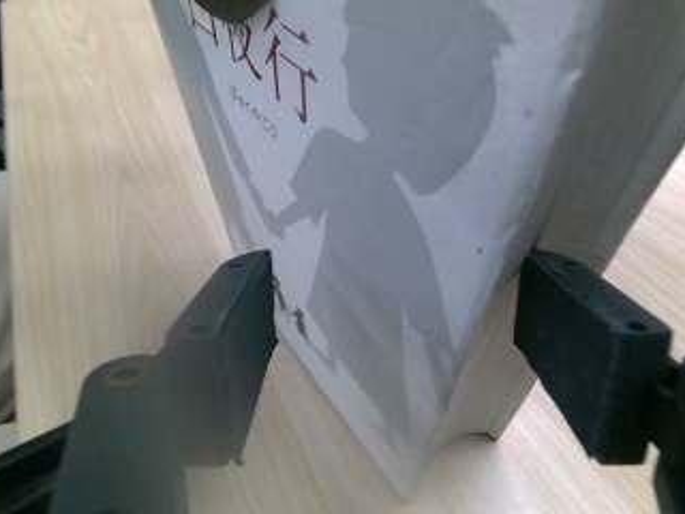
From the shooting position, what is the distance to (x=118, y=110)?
365mm

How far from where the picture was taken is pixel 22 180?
1.034ft

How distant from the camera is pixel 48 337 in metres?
0.24

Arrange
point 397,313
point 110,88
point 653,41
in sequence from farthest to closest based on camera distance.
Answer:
point 110,88
point 397,313
point 653,41

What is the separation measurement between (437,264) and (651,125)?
1.67 inches

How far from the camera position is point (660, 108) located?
0.232 feet

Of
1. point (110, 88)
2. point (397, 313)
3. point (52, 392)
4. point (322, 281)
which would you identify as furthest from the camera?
point (110, 88)

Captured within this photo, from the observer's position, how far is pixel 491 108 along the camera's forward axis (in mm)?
67

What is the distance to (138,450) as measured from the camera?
0.05 meters

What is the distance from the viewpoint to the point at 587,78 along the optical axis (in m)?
0.06

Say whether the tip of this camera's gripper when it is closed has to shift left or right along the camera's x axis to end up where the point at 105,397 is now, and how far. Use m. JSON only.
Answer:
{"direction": "left", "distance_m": 0.043}

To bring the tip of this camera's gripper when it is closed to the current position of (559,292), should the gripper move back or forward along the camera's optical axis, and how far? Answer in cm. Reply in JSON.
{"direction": "back", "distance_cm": 3.2}

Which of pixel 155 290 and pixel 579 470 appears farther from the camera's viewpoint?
pixel 155 290

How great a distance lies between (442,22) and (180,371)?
0.07 metres

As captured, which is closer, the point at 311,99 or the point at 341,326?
the point at 311,99

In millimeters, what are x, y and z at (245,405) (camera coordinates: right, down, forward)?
(-17, 26, 82)

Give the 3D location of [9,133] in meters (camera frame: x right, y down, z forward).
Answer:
(-0.246, -0.091, 0.350)

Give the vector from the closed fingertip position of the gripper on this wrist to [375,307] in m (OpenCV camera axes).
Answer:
(-0.002, 0.009, 0.026)

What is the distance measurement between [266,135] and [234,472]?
0.443 ft

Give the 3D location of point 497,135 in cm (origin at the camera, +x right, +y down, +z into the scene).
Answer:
(2.4, -1.8, 7.0)

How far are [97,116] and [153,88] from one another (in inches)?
1.96

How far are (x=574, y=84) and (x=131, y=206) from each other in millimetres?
286

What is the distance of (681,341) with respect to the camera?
8.50 inches

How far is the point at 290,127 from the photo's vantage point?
13.1 cm

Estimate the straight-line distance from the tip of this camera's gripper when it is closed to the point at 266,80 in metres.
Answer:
0.07

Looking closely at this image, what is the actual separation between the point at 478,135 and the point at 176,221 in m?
0.25

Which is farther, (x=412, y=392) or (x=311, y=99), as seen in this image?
(x=412, y=392)
